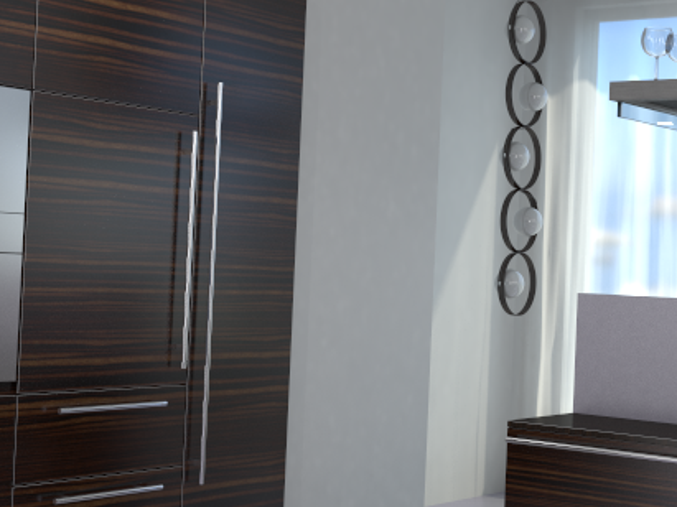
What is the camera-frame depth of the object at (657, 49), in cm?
556.4
